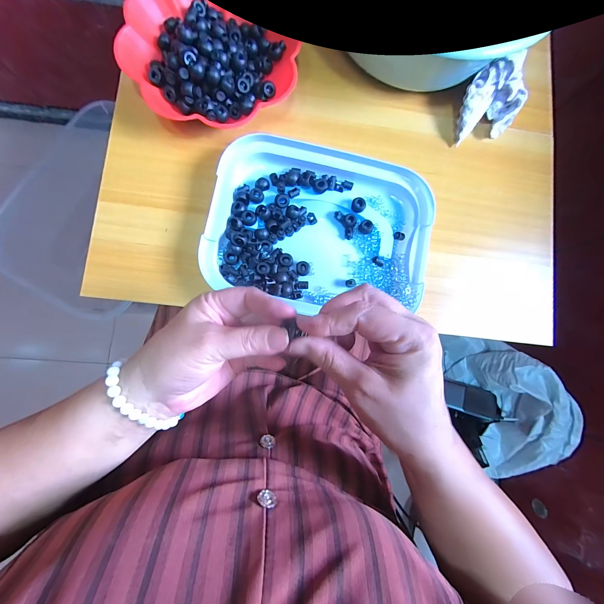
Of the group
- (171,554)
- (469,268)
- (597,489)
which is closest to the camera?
(171,554)

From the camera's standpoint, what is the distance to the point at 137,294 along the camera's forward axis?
12.74 inches

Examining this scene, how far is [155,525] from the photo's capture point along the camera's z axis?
16.1 centimetres

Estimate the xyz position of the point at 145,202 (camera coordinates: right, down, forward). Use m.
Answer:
(-0.197, -0.125, 0.336)

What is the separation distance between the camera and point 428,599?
16.2 centimetres

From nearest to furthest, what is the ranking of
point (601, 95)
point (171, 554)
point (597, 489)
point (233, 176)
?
1. point (171, 554)
2. point (233, 176)
3. point (597, 489)
4. point (601, 95)

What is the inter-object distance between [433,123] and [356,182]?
0.511 ft

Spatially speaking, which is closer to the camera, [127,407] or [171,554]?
[171,554]

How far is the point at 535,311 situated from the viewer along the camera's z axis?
1.249ft

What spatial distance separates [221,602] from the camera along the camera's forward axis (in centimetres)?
14.2

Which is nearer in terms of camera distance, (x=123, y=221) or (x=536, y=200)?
(x=123, y=221)

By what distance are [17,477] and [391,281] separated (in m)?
0.37

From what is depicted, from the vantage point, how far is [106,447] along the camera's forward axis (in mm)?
194

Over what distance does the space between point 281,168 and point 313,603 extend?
39.4 cm

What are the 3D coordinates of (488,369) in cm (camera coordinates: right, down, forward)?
(37.9, 13.8, 54.1)

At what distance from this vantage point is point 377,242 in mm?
339

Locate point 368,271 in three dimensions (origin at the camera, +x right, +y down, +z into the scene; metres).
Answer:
(0.084, -0.038, 0.336)

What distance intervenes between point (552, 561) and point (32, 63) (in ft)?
4.76

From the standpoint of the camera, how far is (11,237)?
24.98 inches

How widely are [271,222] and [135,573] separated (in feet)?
1.00

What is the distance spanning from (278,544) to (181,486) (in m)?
0.08

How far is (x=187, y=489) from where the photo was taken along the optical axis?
188 millimetres

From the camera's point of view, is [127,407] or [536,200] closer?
[127,407]
